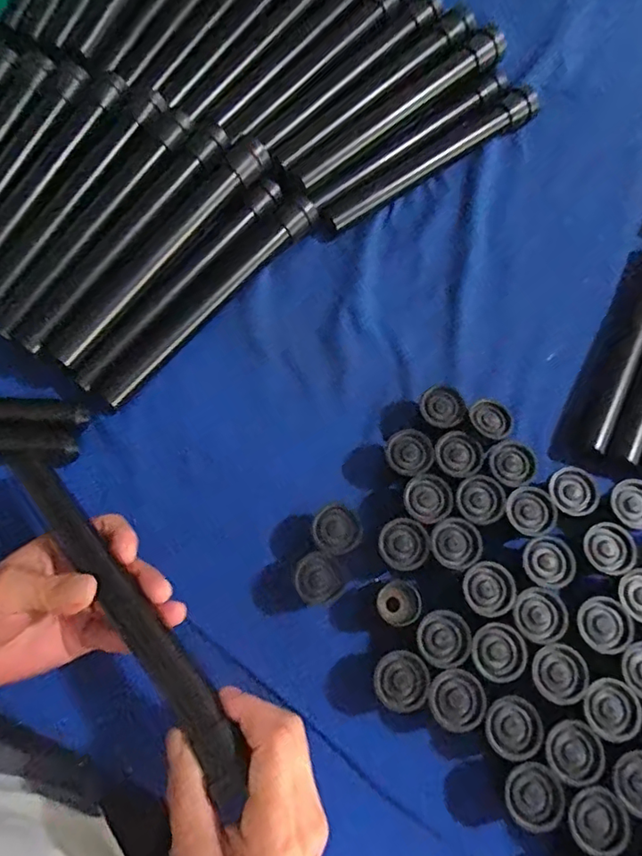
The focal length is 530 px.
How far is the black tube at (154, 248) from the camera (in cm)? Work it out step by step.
Endpoints: (261, 145), (56, 356)
Real span ≈ 24.3 cm
Span in pixels = √((261 − 56)² + (356 − 145)²) = 294 px
Distance from the camera = focal length × real span ÷ span in pixels = 530 × 24.3 ÷ 294 = 43.8 cm
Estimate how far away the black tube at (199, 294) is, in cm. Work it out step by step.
Endpoints: (100, 395), (308, 202)
Real span ≈ 24.1 cm
Span in pixels = √((308 − 100)² + (395 − 202)²) = 284 px
Distance from the camera = focal length × real span ÷ span in pixels = 530 × 24.1 ÷ 284 = 45.0 cm
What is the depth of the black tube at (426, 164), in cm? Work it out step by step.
Endpoints: (324, 218), (536, 95)
Real span ≈ 23.4 cm
Span in pixels = √((536 − 324)² + (218 − 95)²) = 245 px
Distance from the camera = focal length × real span ÷ span in pixels = 530 × 23.4 ÷ 245 = 50.6 cm
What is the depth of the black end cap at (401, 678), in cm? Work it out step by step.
Endpoints: (402, 650), (402, 714)
Real span ≈ 4.3 cm
Span in pixels = 714 − 650 = 64 px
Distance from the camera = focal length × real span ÷ span in pixels = 530 × 4.3 ÷ 64 = 35.6 cm
